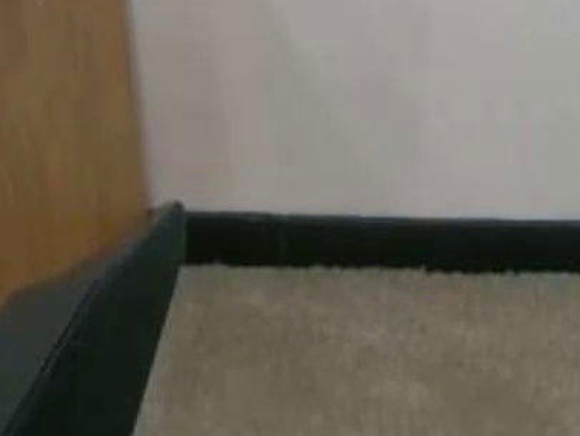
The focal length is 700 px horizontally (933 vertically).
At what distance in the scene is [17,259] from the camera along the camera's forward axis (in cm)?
58.2

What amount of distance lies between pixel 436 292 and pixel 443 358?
0.085 metres

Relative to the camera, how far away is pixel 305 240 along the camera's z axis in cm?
83.0

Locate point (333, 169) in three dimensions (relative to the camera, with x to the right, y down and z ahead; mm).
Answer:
(51, -42, 796)

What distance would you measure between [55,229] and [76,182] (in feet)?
0.156

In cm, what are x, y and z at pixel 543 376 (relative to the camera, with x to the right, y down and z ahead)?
(25.2, 12.0, 67.4)

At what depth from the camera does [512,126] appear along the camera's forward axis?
736 mm

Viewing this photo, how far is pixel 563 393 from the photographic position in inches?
25.80

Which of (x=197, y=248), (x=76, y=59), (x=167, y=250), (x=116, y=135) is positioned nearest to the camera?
(x=167, y=250)

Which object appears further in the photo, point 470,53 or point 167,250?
point 470,53

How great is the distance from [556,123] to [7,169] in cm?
52.7

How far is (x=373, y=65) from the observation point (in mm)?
741

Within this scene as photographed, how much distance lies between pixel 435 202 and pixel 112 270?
70.5 cm

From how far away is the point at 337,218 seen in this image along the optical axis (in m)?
0.816

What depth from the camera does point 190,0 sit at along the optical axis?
2.467ft

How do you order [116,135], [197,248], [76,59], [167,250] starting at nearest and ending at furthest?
[167,250]
[76,59]
[116,135]
[197,248]

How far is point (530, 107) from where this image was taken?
0.724 meters

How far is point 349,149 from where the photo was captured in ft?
2.570

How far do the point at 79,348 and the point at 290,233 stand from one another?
0.731 m

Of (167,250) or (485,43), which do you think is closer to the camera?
(167,250)

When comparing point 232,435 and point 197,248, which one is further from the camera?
point 197,248

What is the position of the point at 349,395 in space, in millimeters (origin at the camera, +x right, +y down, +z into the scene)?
(60, 129, 694)

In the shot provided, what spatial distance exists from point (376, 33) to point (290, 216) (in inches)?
7.70
